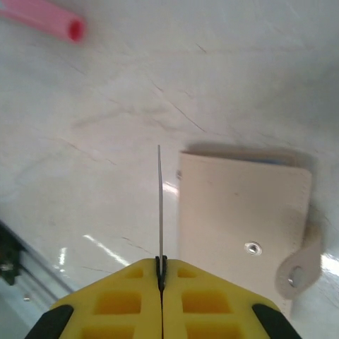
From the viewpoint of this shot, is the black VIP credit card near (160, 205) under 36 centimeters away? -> Yes
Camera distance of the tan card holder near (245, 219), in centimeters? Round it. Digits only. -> 17
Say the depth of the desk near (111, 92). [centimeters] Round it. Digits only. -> 22
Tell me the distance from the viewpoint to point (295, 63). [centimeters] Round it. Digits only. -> 15
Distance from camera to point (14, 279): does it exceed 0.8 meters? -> No
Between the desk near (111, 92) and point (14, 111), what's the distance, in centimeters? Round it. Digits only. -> 15
